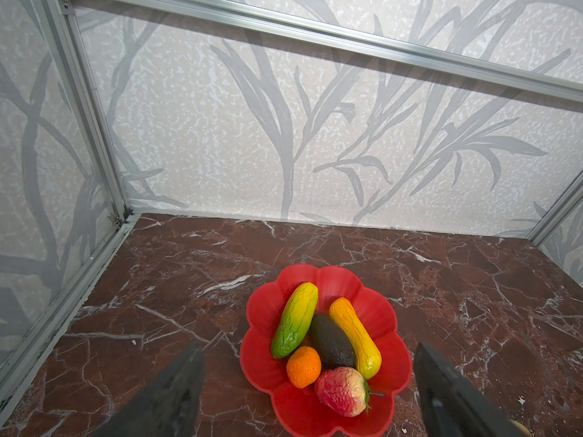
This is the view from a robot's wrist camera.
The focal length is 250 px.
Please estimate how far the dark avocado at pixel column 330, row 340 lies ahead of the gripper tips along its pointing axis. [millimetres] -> 186 mm forward.
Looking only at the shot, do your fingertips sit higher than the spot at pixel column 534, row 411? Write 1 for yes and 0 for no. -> 1.
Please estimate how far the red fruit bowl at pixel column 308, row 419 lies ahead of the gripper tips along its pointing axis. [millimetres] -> 101 mm forward.
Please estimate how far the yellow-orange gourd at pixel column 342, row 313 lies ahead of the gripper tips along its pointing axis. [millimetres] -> 237 mm forward.
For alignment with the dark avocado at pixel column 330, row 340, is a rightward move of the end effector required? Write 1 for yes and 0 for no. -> 1
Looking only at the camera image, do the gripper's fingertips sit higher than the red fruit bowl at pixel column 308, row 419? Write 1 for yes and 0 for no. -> 1.
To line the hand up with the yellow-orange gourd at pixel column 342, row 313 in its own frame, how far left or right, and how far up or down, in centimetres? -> Move 6.1 cm to the right and 22.9 cm down.
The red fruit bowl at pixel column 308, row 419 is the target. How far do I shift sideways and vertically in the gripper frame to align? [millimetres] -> To center the red fruit bowl at pixel column 308, row 419 on the tool axis, the gripper moves 2 mm to the right and 250 mm down.
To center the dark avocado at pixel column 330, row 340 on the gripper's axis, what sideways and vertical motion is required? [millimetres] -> In the gripper's frame, pointing the fingers straight at the dark avocado at pixel column 330, row 340 calls for a shift of 35 mm to the right and 227 mm down.
